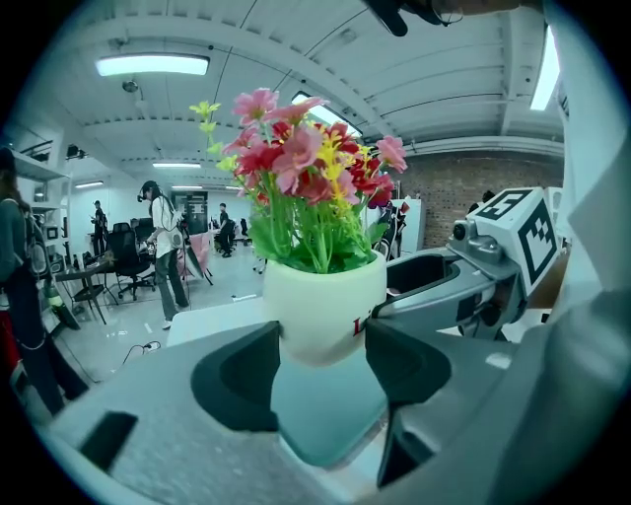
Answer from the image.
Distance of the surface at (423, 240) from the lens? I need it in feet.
8.1
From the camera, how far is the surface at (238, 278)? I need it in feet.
8.4
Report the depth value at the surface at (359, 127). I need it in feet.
7.1
